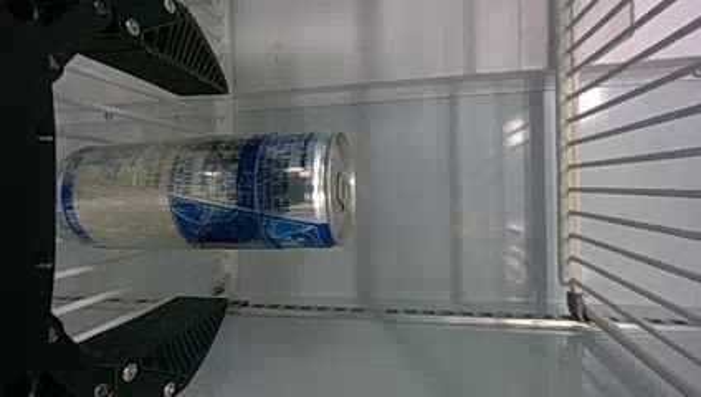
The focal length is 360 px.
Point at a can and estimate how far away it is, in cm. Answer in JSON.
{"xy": [253, 192], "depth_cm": 14.1}
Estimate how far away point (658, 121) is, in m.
0.166
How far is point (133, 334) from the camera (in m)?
0.125
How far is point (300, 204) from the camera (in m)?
0.139
